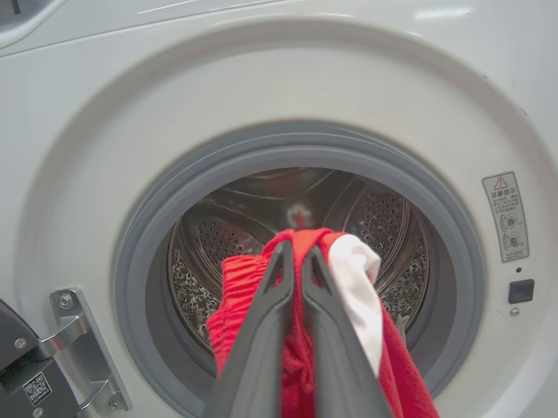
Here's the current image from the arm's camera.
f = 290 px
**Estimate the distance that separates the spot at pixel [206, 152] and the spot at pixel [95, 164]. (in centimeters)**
Taking depth into account, the spot at pixel [206, 152] and the spot at pixel [95, 164] are 8.0 centimeters apart.

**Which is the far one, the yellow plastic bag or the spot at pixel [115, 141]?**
I don't see a yellow plastic bag.

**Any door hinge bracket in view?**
Yes

